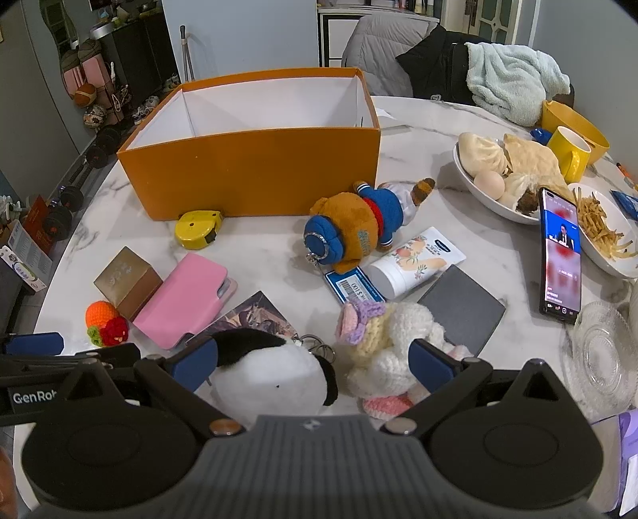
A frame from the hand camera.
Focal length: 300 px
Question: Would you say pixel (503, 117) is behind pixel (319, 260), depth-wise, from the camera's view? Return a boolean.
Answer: True

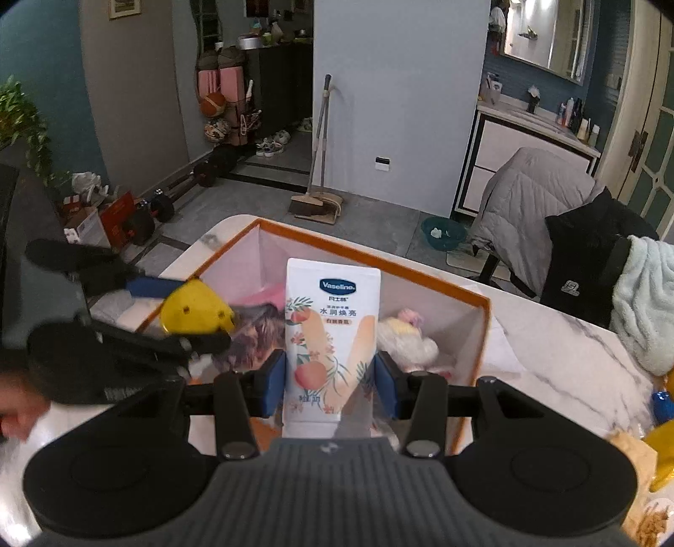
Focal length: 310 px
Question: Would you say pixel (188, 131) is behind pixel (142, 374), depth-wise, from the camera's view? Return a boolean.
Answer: True

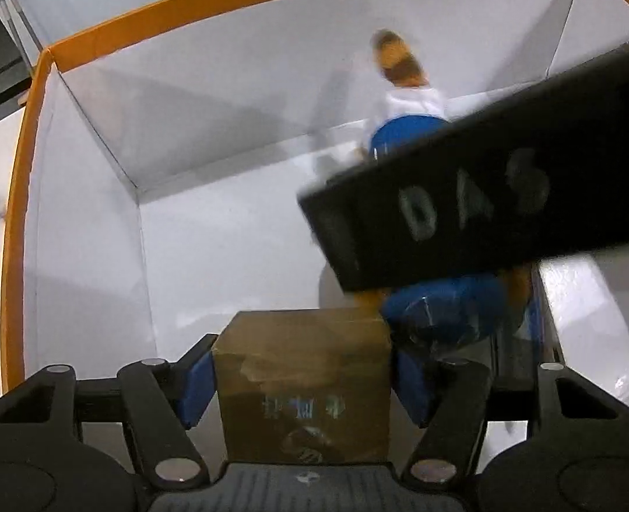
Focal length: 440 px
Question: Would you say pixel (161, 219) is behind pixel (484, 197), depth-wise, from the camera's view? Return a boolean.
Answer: True

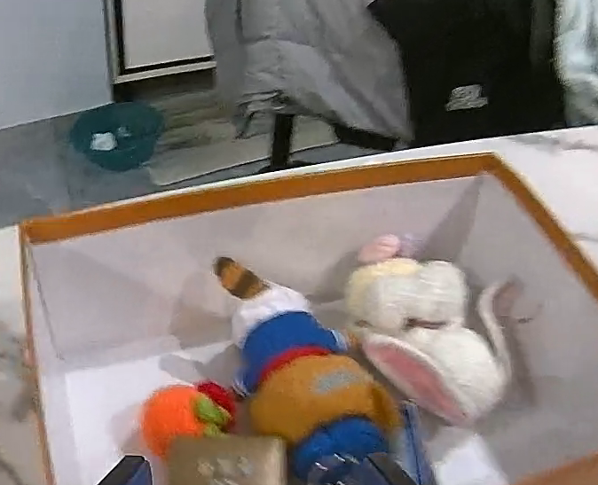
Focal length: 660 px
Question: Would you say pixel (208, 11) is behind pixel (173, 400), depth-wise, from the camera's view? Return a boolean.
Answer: True

